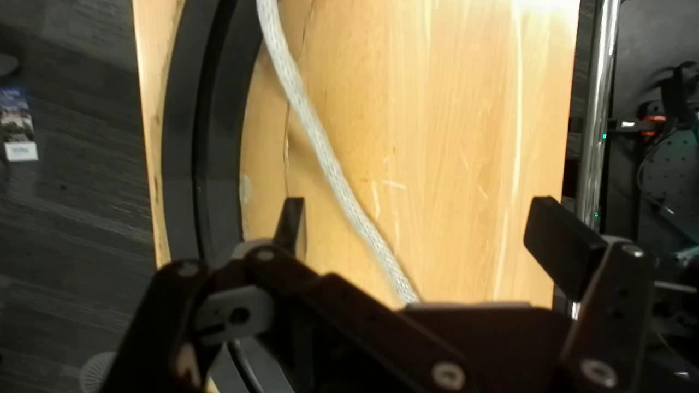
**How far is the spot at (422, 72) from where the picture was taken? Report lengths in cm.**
That's 44 cm.

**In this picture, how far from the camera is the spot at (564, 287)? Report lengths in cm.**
It's about 14 cm away.

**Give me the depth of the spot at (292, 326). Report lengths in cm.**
About 10 cm.

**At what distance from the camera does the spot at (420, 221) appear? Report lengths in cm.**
Estimated at 46 cm.

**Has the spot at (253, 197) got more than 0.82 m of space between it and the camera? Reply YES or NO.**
NO

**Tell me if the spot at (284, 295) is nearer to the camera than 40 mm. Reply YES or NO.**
NO

